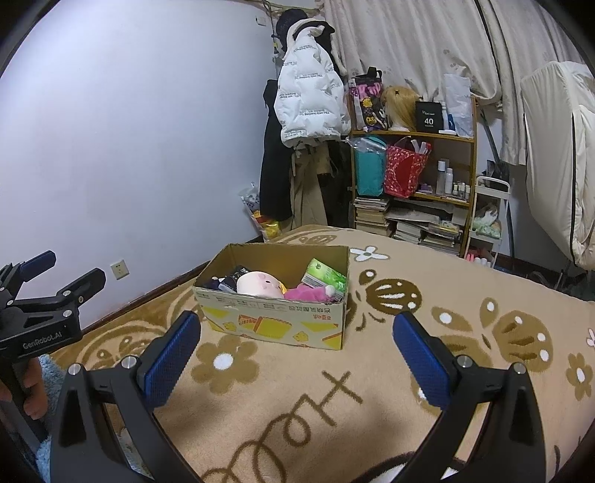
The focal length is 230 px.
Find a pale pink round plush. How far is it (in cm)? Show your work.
Pixel: (259, 284)
Endpoints: (237, 281), (281, 286)
Size in the image = sqrt((281 - 237)^2 + (286 - 281)^2) = 44 px
Actual size ≈ 7.0 cm
Depth = focal length * actual size / size in the image = 230 * 7.0 / 44 = 36.6 cm
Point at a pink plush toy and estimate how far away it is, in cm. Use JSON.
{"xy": [302, 292], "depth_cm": 36.7}
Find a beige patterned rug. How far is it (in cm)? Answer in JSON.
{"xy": [251, 411], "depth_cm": 25.2}
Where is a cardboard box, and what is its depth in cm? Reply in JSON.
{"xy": [304, 324], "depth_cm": 32.3}
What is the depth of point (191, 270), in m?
1.309
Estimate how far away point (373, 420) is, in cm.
22.3
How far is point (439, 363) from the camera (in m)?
0.063
